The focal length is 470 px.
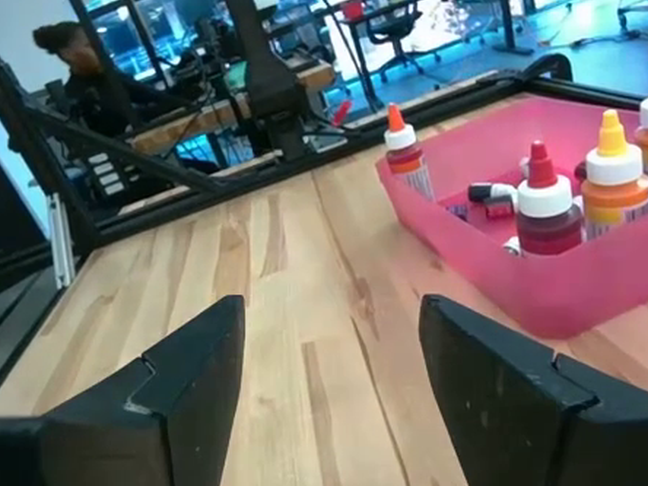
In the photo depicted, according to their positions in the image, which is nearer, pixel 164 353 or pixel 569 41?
pixel 164 353

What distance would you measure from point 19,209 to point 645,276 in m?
4.100

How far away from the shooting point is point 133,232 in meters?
0.753

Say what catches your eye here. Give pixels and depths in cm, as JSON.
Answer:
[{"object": "small vial", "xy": [492, 190], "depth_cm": 43.8}, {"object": "food coloring bottles", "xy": [618, 172], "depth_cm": 28.1}]

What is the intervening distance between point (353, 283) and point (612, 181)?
21.4 cm

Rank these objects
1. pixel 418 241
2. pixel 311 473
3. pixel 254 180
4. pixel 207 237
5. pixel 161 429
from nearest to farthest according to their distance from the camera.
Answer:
pixel 161 429, pixel 311 473, pixel 418 241, pixel 207 237, pixel 254 180

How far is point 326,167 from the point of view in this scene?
742mm

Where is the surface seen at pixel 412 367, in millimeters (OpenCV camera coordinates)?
(58, 83, 320)

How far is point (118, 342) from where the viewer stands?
468 mm

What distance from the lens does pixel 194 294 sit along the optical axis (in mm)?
509

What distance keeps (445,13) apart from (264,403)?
4054 mm

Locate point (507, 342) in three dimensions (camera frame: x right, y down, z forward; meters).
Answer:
(0.032, 0.017, 0.085)

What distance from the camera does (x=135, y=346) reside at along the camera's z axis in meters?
0.452

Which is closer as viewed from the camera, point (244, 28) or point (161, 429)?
point (161, 429)

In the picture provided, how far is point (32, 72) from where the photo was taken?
324.7 centimetres

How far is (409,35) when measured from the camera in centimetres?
376.3

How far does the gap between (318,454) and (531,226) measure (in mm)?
185

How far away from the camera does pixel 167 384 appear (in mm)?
64
